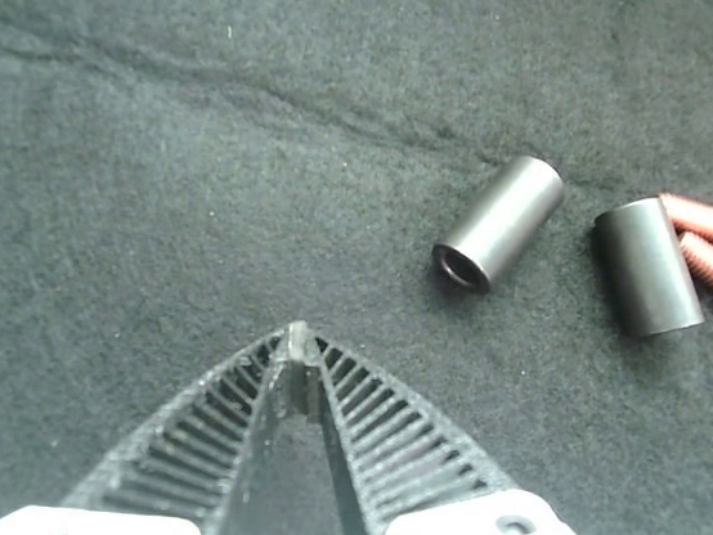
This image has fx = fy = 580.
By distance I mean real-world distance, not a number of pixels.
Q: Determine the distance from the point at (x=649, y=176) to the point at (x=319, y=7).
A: approx. 104 mm
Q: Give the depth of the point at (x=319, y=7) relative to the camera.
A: approx. 166 mm
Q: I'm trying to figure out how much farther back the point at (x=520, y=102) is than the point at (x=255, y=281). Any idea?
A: approx. 25 mm
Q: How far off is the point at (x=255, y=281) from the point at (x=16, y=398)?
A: approx. 57 mm
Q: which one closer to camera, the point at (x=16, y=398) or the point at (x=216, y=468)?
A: the point at (x=216, y=468)
